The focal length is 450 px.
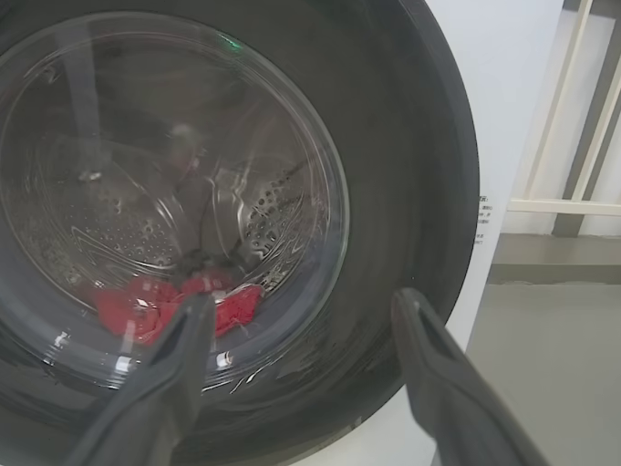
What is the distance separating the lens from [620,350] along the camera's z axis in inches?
40.48

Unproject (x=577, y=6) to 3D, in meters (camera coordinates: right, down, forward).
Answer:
(0.774, -0.655, 1.275)

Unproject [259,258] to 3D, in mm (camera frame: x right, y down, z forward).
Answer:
(-48, 25, 426)

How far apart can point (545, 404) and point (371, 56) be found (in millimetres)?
830

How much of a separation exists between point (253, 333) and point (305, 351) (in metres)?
0.063

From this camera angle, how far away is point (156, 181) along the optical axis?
0.391 m

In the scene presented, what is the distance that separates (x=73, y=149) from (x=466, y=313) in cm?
37.6

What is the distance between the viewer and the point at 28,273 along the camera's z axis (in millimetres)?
390

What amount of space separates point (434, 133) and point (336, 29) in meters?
0.096

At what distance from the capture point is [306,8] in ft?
0.886

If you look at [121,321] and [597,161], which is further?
[597,161]

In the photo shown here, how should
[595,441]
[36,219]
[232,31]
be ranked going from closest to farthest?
[232,31]
[36,219]
[595,441]

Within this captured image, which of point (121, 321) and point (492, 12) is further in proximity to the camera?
point (121, 321)

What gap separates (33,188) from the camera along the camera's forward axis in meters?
0.364

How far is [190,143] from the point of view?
37.3 centimetres

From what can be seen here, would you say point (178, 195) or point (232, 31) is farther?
point (178, 195)

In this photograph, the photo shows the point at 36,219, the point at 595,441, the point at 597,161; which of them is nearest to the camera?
the point at 36,219

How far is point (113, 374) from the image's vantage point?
1.302 feet

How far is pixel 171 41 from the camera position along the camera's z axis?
30.0 cm

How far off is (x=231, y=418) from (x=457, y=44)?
13.90 inches

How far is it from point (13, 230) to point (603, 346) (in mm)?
1184

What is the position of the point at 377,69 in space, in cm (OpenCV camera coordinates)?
(4.4, -10.6, 29.0)

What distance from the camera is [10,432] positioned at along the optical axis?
0.350 meters
